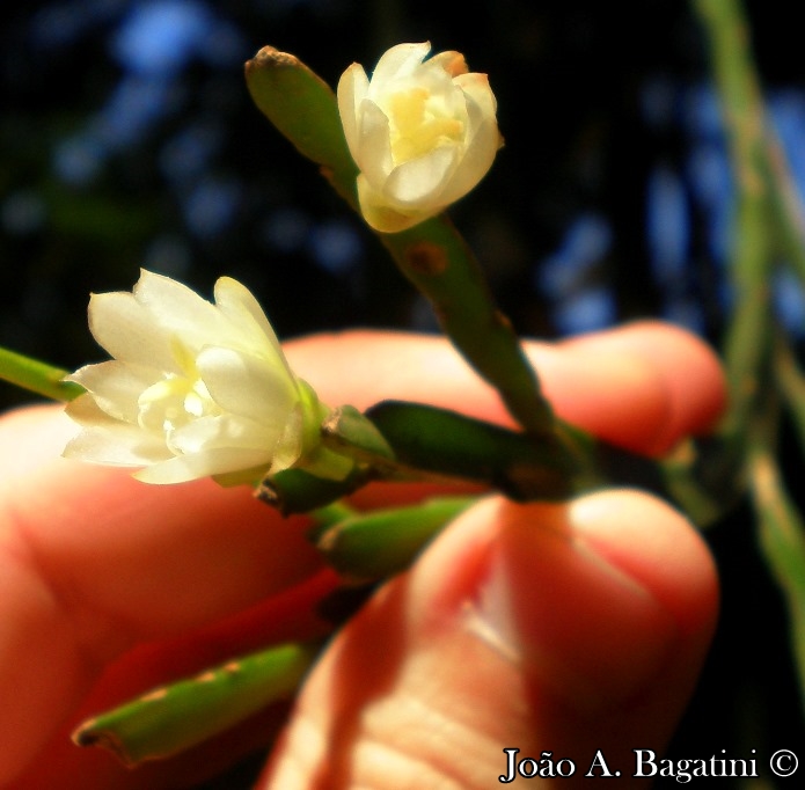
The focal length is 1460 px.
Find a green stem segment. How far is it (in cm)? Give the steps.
Position in the image: (405, 248)
Opposite edges: (260, 53), (551, 429)
Apparent size = sqrt((551 - 260)^2 + (429 - 53)^2) = 475 px
Real size: about 3.7 cm
Depth = focal length * real size / apparent size = 1460 * 3.7 / 475 = 11.4 cm
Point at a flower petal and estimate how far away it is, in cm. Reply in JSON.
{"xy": [200, 466], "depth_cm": 10.3}
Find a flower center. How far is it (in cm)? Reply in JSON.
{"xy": [174, 404], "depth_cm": 10.9}
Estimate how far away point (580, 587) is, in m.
0.139
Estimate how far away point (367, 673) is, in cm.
15.3
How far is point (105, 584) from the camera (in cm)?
16.9
